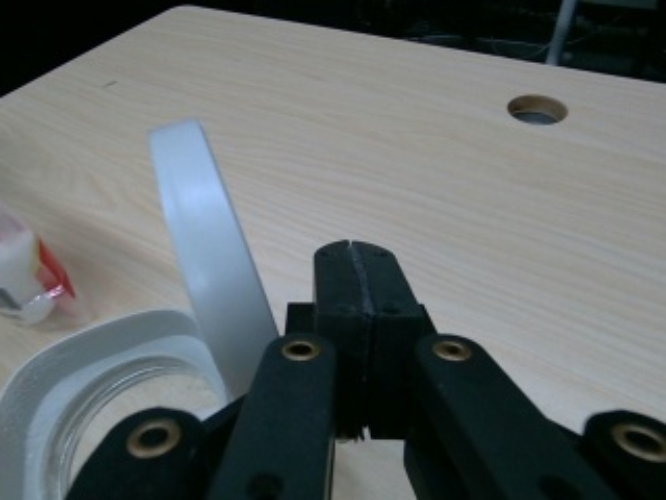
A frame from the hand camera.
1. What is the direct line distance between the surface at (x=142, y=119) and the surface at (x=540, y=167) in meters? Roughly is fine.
0.37
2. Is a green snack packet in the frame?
nope
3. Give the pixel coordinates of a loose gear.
loose gear not visible
